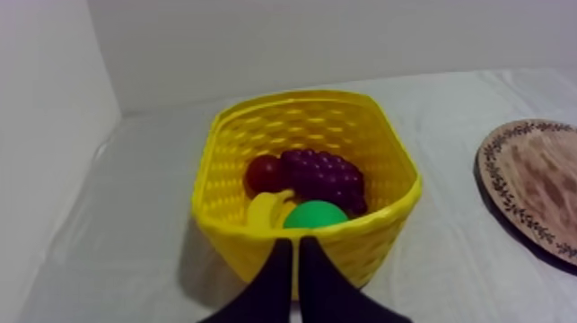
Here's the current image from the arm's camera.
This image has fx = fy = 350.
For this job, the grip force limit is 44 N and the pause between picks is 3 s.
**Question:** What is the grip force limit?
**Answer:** The grip force limit is 44 N.

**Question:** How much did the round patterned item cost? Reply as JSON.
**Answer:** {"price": null, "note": "can't tell from the photo"}

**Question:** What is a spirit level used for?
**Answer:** A spirit level is used to check whether a surface is level or upright.

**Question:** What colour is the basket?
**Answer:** The basket is yellow.

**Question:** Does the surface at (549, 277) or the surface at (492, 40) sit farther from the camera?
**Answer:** the surface at (492, 40)

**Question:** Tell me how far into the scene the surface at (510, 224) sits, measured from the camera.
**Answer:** roughly 0.321 metres

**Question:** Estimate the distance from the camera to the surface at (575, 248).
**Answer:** roughly 0.266 metres

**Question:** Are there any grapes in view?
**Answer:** Yes, there is a bunch of grapes in view.

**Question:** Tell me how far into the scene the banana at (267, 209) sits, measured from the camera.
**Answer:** roughly 0.365 metres

